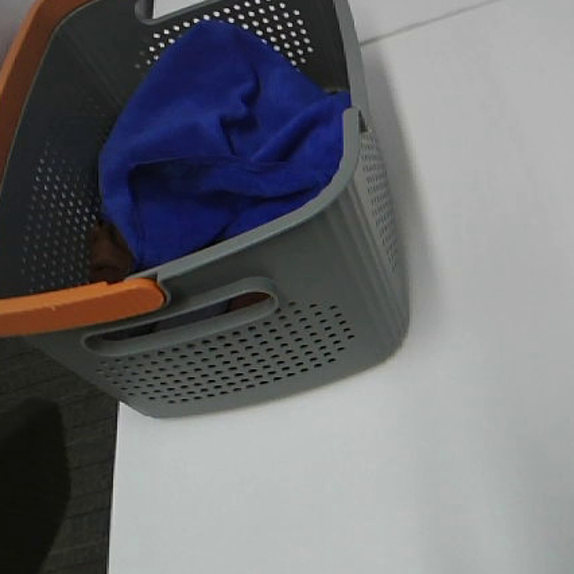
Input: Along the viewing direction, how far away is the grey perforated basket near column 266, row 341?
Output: 41.6 cm.
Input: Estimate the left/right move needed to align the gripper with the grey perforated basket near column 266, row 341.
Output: Left: 3.6 cm.
